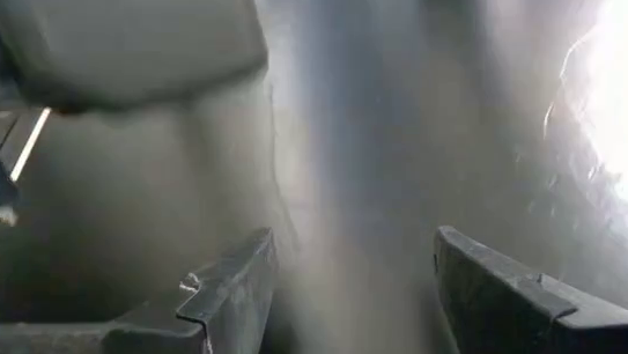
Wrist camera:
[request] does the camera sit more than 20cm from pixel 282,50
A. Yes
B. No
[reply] A
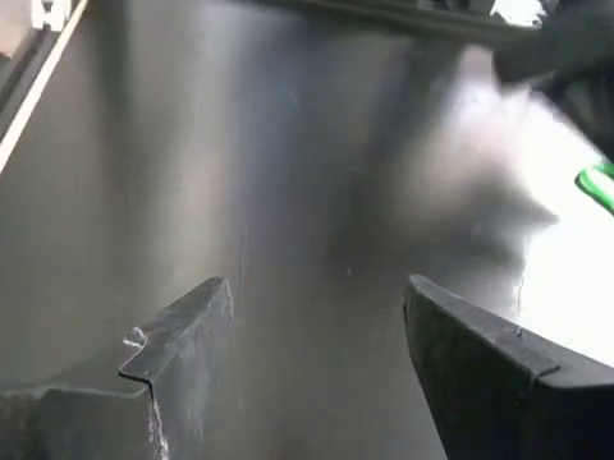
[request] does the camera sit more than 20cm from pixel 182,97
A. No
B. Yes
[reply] B
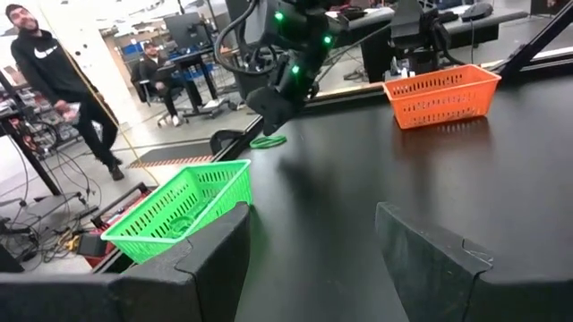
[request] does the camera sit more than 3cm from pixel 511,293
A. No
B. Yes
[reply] B
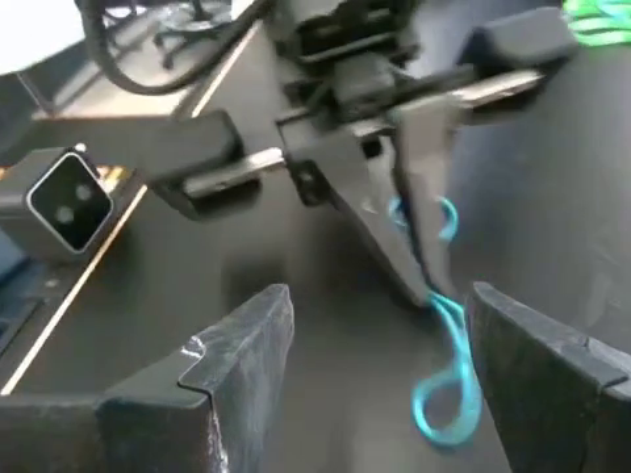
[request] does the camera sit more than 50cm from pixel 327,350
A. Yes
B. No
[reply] B
